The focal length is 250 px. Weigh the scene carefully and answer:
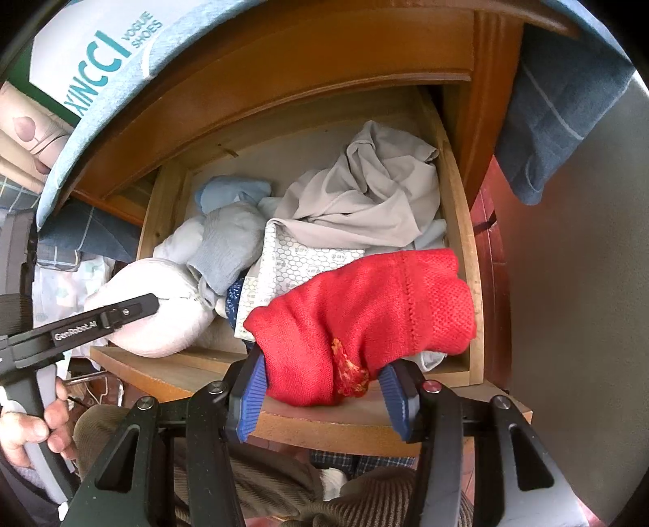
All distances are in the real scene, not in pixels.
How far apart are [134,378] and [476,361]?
26.1cm

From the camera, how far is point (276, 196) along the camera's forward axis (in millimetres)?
305

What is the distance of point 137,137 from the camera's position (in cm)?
14.1

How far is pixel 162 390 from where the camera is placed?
13.6cm

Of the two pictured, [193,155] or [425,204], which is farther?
[193,155]

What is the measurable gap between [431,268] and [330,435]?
0.089 meters

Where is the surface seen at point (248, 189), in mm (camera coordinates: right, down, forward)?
(-91, -101, 277)

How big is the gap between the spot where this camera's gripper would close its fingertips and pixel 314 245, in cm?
8.8

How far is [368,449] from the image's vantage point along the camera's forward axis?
0.297 feet

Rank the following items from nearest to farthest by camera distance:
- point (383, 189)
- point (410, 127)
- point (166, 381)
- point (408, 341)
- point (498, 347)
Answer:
point (408, 341) < point (166, 381) < point (383, 189) < point (410, 127) < point (498, 347)

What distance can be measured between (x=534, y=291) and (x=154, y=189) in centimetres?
57.0

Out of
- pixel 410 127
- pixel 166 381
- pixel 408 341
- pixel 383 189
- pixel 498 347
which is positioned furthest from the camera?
pixel 498 347

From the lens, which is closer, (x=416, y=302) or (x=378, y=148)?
(x=416, y=302)

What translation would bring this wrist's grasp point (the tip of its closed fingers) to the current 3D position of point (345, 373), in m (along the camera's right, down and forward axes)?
(0.008, 0.006, -0.027)

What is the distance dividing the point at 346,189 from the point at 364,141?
0.058 metres

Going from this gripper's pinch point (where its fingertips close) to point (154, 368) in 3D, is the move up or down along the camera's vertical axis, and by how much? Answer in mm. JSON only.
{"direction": "down", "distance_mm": 44}

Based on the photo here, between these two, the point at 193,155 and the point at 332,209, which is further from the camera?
the point at 193,155

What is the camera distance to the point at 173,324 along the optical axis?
7.53 inches

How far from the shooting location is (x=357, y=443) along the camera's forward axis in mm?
93

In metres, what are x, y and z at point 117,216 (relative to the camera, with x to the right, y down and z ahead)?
(-0.312, -0.087, 0.273)

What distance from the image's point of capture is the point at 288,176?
0.308 meters

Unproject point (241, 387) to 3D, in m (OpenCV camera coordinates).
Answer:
(-0.029, 0.040, 0.078)

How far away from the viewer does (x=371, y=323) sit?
0.330ft

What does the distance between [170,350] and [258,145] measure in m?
0.301

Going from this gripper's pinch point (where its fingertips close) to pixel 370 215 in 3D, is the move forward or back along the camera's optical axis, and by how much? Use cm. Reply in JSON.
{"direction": "forward", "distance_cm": 5.3}

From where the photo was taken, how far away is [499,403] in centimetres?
6.2

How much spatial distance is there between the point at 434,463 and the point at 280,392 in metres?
0.080
